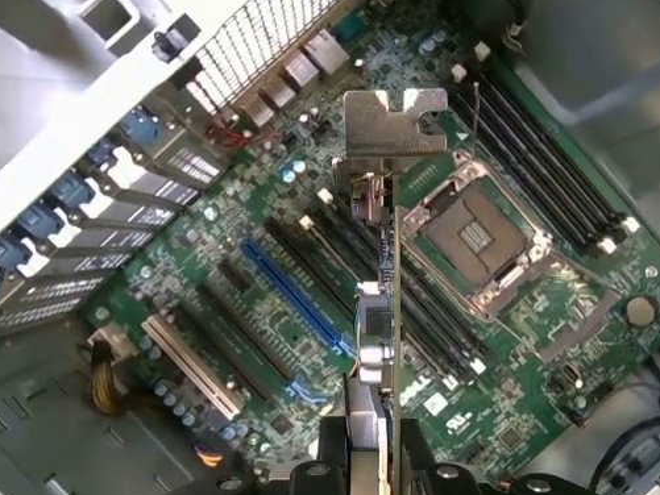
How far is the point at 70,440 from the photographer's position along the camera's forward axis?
0.258 metres

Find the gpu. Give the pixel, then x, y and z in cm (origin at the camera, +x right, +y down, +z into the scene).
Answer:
(381, 336), at (1.4, 2.5, 14.3)

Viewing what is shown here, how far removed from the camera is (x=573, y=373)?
13.15 inches

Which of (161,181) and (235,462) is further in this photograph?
(235,462)

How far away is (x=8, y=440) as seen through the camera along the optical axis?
8.89 inches

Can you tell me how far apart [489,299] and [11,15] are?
13.73 inches

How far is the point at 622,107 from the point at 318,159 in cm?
18.0

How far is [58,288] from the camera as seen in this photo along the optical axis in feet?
0.935

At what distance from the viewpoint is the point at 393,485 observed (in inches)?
5.00

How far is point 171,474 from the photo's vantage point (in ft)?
0.999

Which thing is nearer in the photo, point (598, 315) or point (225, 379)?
point (598, 315)

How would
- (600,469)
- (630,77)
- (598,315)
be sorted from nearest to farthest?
(630,77), (598,315), (600,469)

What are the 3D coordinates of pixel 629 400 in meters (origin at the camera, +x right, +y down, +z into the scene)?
(0.207, 0.106, 0.351)

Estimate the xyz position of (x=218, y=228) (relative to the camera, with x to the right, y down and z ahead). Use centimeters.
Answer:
(-7.5, -1.2, 34.7)

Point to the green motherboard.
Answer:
(531, 350)

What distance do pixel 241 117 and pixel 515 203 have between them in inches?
7.34

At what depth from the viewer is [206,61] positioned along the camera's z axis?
23.7 cm

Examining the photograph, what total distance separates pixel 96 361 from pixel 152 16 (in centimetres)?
23.6

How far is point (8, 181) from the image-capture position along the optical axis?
19.6 centimetres
